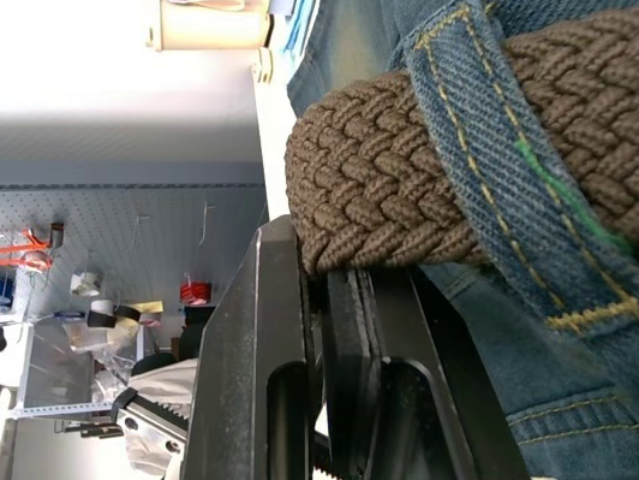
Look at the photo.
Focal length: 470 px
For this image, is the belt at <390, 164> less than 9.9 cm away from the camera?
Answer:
yes
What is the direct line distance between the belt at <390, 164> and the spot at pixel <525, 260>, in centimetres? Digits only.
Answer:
2.2
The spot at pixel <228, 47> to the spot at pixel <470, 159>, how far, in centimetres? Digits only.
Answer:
74.4
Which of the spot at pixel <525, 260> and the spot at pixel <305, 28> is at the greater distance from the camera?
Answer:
spot at pixel <305, 28>
